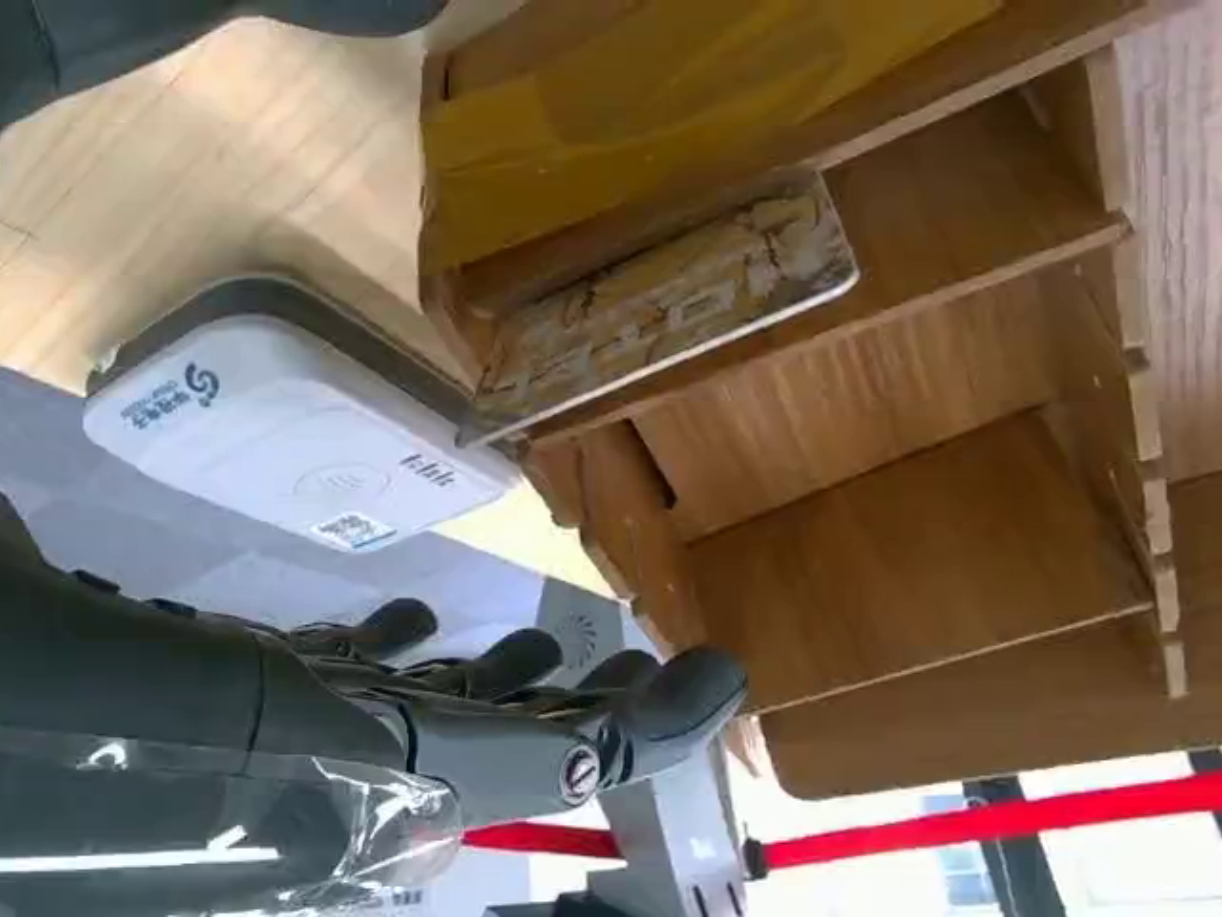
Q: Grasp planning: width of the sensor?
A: Roughly 12.3 cm
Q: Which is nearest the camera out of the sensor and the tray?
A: The tray
